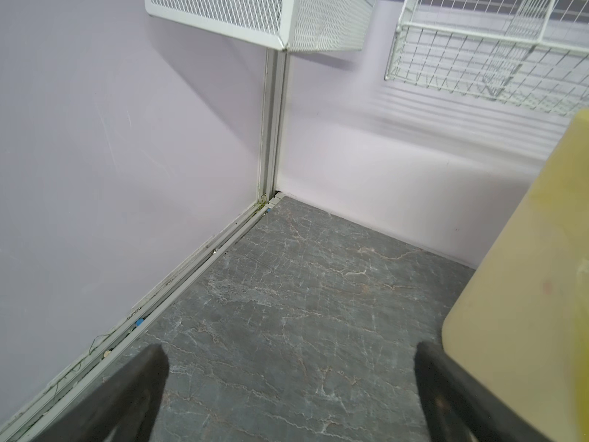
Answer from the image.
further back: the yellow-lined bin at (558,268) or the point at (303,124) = the point at (303,124)
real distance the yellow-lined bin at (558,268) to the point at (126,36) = 41 cm
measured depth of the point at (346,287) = 39 cm
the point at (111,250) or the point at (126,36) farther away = the point at (111,250)
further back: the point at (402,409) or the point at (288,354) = the point at (288,354)
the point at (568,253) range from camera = 18 cm
